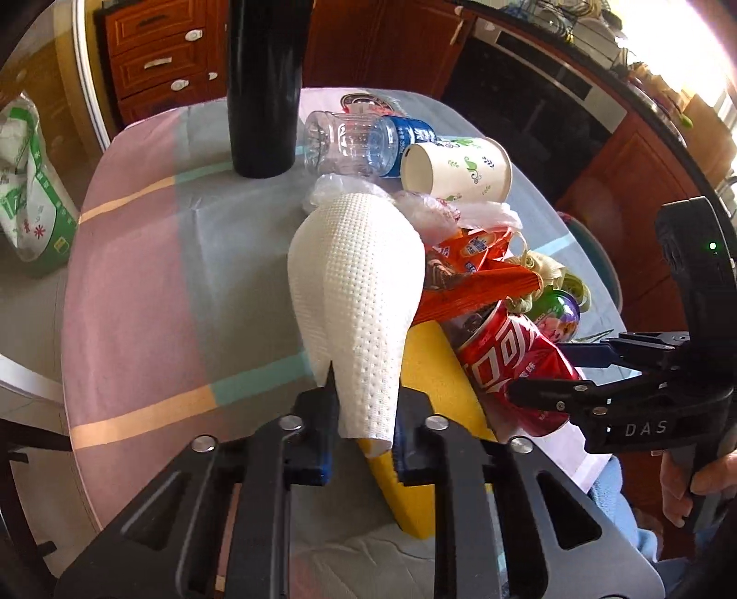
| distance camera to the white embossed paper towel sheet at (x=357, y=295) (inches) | 3.8 |
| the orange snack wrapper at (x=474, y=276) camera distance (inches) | 6.2 |
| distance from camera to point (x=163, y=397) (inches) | 5.5 |
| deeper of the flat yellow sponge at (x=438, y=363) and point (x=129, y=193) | point (x=129, y=193) |
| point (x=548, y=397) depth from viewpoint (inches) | 4.6 |
